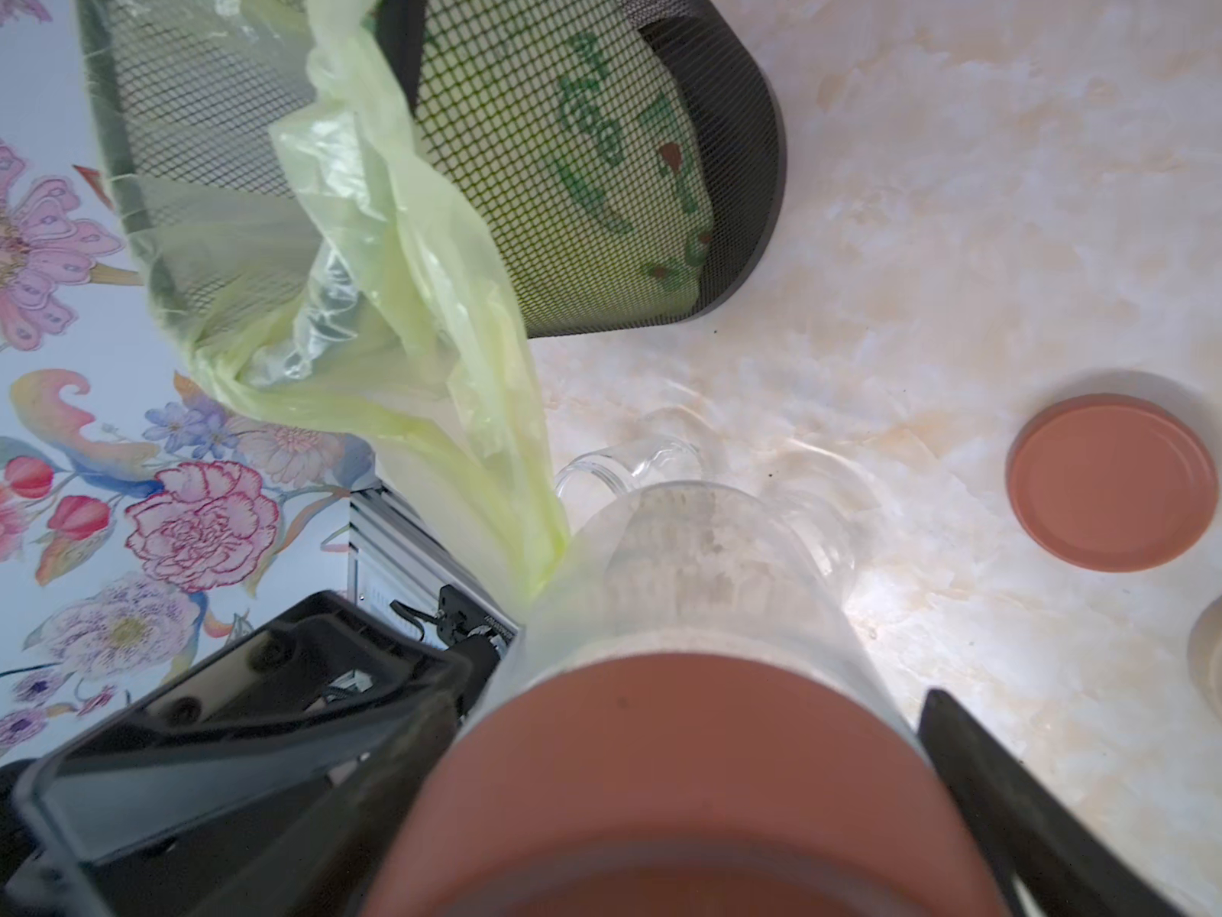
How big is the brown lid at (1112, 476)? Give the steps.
True span ≈ 8.2 cm
Edges: (1104, 571), (1120, 396)
Span in the image = √((1120 - 1104)² + (571 - 396)²) = 176 px
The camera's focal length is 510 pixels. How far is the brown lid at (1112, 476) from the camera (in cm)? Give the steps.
Depth = focal length · true span / span in the image = 510 · 8.2 / 176 = 23.8 cm
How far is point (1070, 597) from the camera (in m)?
0.284
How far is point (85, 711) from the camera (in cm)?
54.8
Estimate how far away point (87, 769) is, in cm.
10.5
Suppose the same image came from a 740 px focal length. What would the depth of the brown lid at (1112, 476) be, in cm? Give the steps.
Depth = focal length · true span / span in the image = 740 · 8.2 / 176 = 34.5 cm
